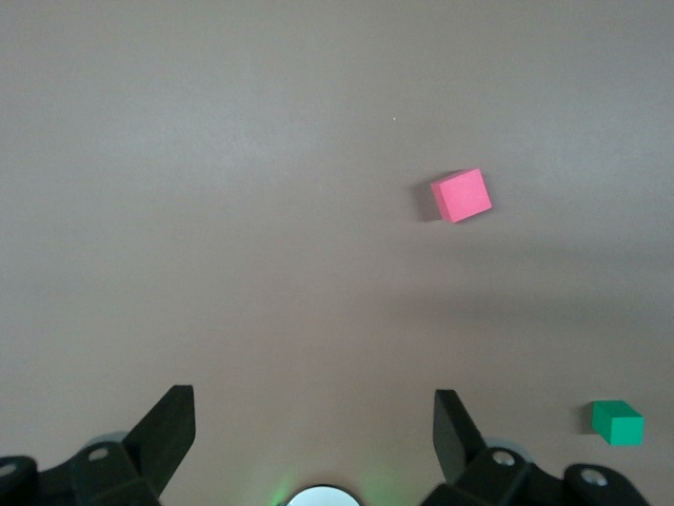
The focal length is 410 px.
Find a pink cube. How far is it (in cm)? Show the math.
Location: (461, 195)
Endpoints: (454, 174), (469, 216)
Size in the image = √((469 − 454)² + (216 − 174)²) = 45 px
True size ≈ 6.2 cm
Distance from the camera = focal length × true size / size in the image = 410 × 6.2 / 45 = 56.5 cm
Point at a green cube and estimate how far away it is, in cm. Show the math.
Location: (618, 424)
Endpoints: (618, 401), (618, 445)
Size in the image = 445 − 401 = 44 px
True size ≈ 6.9 cm
Distance from the camera = focal length × true size / size in the image = 410 × 6.9 / 44 = 64.3 cm
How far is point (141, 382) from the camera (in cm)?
69.3
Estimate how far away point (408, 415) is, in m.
0.695
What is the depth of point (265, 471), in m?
0.720
